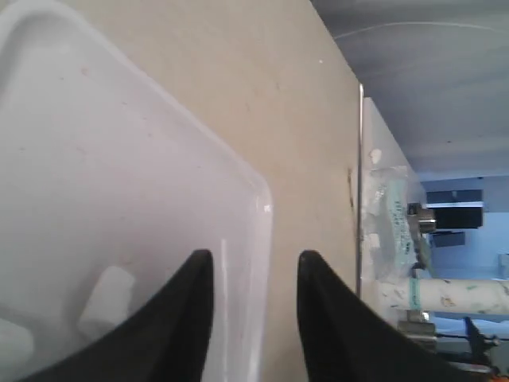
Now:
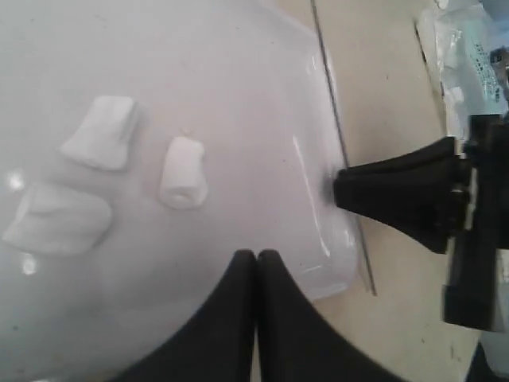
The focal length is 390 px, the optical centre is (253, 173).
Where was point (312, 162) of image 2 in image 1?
[234, 298]
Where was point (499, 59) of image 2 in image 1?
[414, 212]
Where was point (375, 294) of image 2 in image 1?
out of view
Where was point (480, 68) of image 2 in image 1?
[396, 223]
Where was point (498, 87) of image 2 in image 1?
[409, 241]
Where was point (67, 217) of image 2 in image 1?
out of view
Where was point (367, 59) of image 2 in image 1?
[303, 200]
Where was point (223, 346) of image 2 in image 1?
on the gripper
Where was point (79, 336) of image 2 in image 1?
out of view
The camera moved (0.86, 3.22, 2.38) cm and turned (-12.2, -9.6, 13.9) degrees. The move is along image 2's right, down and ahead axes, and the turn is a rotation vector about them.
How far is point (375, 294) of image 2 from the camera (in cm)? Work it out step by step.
Match in image 1: out of view, so can't triangulate
Estimated depth ~ 32.7 cm
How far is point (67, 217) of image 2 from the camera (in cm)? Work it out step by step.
Match in image 1: out of view, so can't triangulate
Estimated depth ~ 14.0 cm
